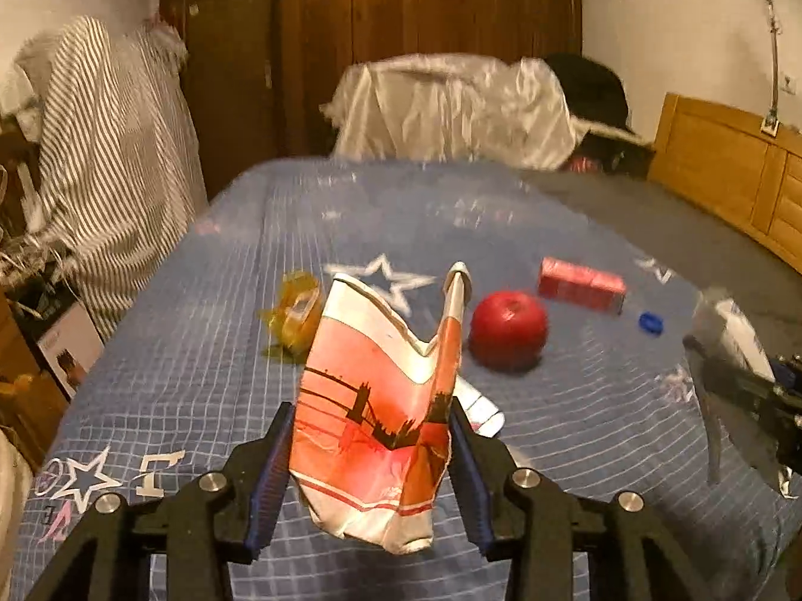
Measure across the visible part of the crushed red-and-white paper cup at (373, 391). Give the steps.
Actual size: about 4.4 cm
Edges: (303, 371), (447, 414)
Apparent size = sqrt((447 - 303)^2 + (414 - 371)^2) = 150 px
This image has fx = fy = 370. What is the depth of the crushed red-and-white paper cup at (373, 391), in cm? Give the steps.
Distance from the camera = focal length * actual size / apparent size = 370 * 4.4 / 150 = 10.9 cm
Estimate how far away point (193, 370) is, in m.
0.313
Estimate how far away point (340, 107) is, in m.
1.366
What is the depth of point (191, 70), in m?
1.800
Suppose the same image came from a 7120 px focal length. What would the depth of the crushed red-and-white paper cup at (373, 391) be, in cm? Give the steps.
Distance from the camera = focal length * actual size / apparent size = 7120 * 4.4 / 150 = 208.9 cm
